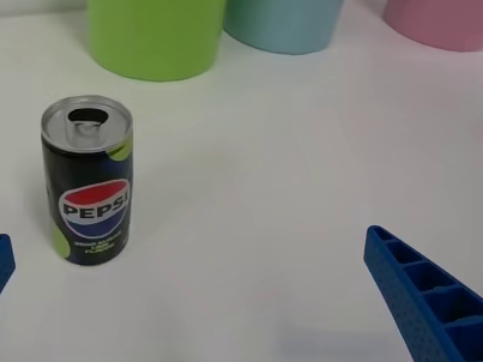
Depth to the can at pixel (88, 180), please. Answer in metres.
0.263 metres
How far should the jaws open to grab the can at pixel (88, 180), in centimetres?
5.0 centimetres
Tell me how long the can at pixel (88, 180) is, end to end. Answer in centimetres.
11.0 centimetres
